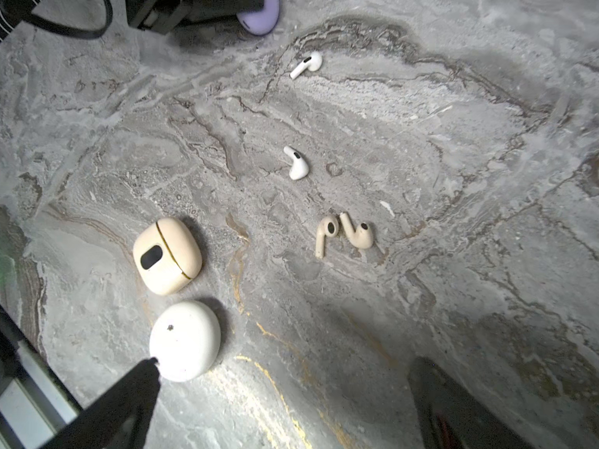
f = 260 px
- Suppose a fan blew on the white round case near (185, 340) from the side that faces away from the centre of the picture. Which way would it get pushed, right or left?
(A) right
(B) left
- (A)
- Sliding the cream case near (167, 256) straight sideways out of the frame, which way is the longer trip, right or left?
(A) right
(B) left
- (A)
